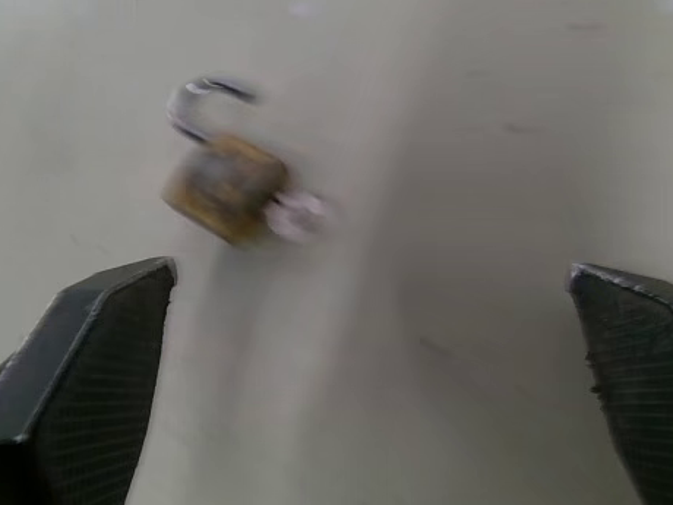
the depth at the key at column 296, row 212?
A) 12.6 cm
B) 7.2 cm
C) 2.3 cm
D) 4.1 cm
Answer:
A
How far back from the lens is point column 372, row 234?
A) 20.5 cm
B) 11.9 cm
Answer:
B
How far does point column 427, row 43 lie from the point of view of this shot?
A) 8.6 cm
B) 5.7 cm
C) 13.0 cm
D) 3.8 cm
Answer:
C
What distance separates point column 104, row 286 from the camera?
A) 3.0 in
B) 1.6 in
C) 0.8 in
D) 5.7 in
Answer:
A
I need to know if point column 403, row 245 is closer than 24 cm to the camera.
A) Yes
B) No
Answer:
A
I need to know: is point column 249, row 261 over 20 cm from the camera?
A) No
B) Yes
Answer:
A
